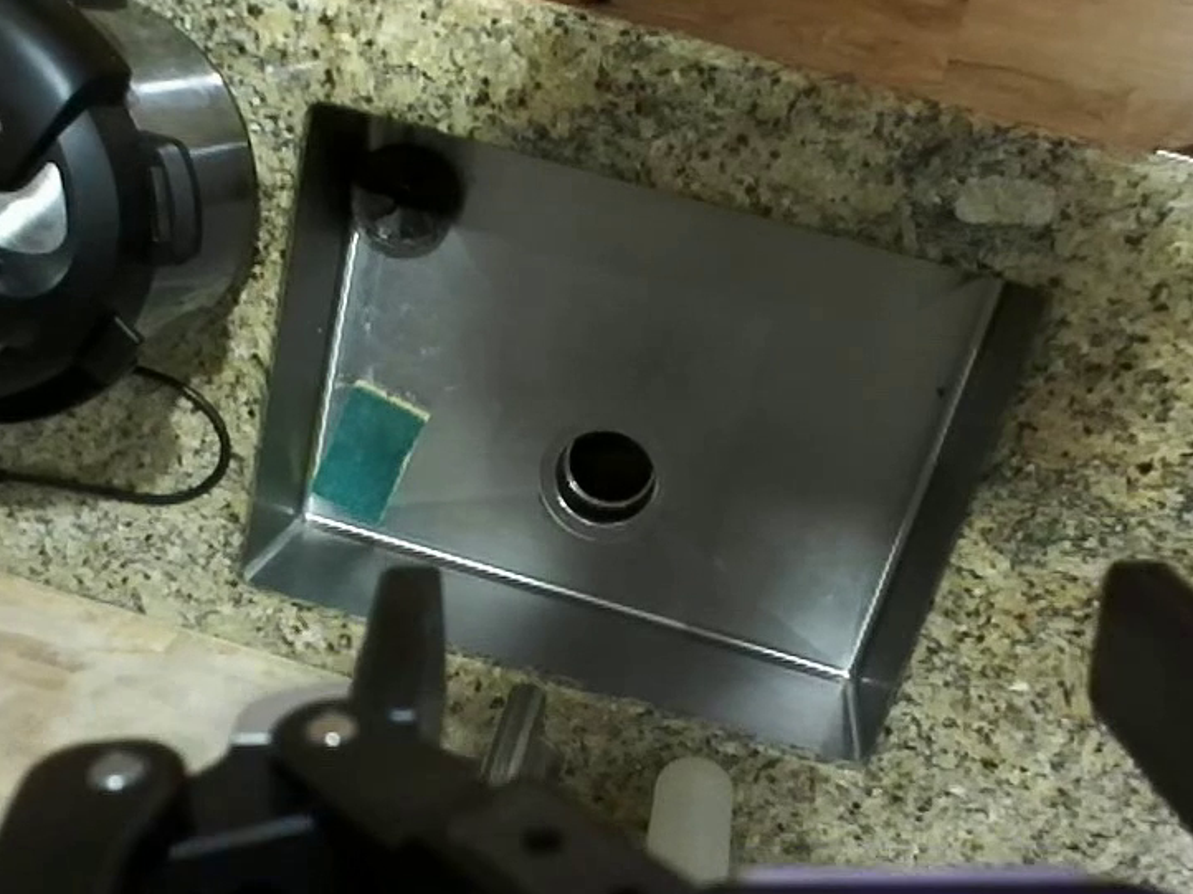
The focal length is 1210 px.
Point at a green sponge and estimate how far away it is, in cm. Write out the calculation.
Pixel: (380, 423)
Edges: (339, 510), (391, 394)
Span in pixels = √((391 − 339)² + (510 − 394)²) = 127 px
True span ≈ 11.6 cm
Depth = focal length × true span / span in pixels = 1210 × 11.6 / 127 = 110.5 cm
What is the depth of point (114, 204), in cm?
63.0
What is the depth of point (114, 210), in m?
0.631
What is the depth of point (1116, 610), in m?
0.157
